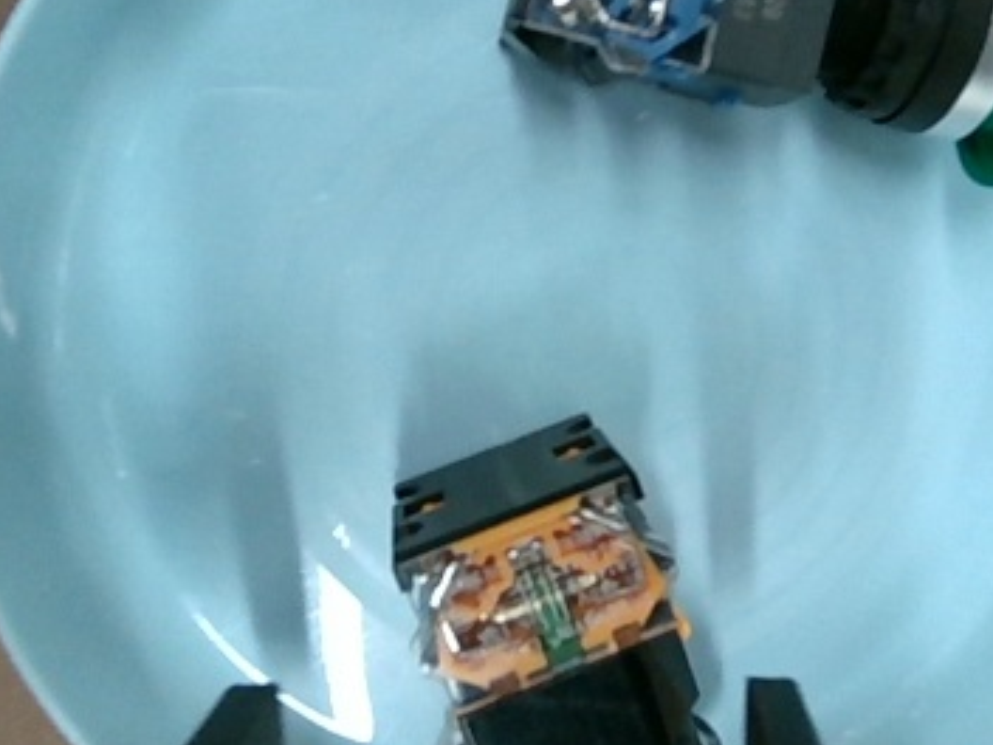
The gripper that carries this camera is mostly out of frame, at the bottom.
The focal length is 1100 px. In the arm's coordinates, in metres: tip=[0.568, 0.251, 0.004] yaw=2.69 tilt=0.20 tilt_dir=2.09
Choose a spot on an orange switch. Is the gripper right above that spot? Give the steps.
Orange switch: pixel (534, 599)
Where the gripper would land: (515, 727)
Offset right in the image ~ 0.003 m
Offset up in the image ~ 0.025 m
Image right, in the arm's axes = (cos(yaw), sin(yaw)) = (cos(2.69), sin(2.69)) = (-0.900, 0.436)
Image up, in the arm's axes = (-sin(yaw), cos(yaw)) = (-0.436, -0.900)
Move = offset right * image right + offset up * image up = 0.003 * (-0.900, 0.436) + 0.025 * (-0.436, -0.900) = (-0.014, -0.021) m
Target = tip + move = (0.568, 0.251) + (-0.014, -0.021) = (0.554, 0.230) m
Distance to move = sqrt((-0.014)**2 + (-0.021)**2) = 0.025 m
Lined up (within 0.02 m)? 0.025 >= 0.02, so no
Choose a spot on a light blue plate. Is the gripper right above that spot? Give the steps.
Light blue plate: pixel (238, 334)
Where the gripper would land: (515, 727)
Offset right in the image ~ -0.038 m
Offset up in the image ~ 0.059 m
Image right, in the arm's axes = (cos(yaw), sin(yaw)) = (cos(2.69), sin(2.69)) = (-0.900, 0.436)
Image up, in the arm's axes = (-sin(yaw), cos(yaw)) = (-0.436, -0.900)
Move = offset right * image right + offset up * image up = -0.038 * (-0.900, 0.436) + 0.059 * (-0.436, -0.900) = (0.008, -0.070) m
Target = tip + move = (0.568, 0.251) + (0.008, -0.070) = (0.576, 0.181) m
Distance to move = sqrt(0.008**2 + (-0.070)**2) = 0.070 m
Lined up (within 0.02 m)? 0.070 >= 0.02, so no
